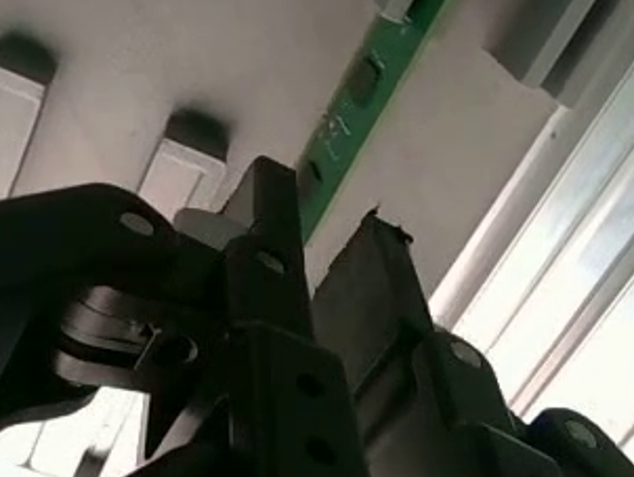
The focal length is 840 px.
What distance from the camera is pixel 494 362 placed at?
0.266 meters

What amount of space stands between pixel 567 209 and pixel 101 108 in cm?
13.2

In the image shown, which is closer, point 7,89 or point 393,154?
point 7,89

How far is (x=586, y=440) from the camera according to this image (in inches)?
4.87

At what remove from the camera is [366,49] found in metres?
0.205

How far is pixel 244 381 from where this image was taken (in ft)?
0.298

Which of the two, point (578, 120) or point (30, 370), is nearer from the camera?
point (30, 370)

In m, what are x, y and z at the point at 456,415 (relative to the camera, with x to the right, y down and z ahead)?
(0.018, 0.023, 0.109)

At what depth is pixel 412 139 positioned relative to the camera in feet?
0.725

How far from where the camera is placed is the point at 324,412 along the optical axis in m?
0.089

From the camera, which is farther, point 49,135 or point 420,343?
point 49,135

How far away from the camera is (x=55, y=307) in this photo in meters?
0.103

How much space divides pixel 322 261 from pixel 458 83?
2.40 inches

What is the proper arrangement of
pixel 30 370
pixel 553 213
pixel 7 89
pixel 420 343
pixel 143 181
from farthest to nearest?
1. pixel 553 213
2. pixel 143 181
3. pixel 7 89
4. pixel 420 343
5. pixel 30 370

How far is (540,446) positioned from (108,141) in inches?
5.39

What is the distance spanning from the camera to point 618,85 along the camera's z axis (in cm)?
22.6

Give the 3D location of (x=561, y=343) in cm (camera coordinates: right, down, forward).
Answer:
(7.6, 3.3, 26.5)

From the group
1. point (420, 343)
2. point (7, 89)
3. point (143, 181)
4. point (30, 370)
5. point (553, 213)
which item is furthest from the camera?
point (553, 213)

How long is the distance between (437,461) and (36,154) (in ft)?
0.483

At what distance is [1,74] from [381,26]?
90 millimetres

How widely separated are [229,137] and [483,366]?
11.1cm

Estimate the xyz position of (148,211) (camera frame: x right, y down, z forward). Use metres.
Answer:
(-0.025, -0.004, 0.120)

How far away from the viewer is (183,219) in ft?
0.432
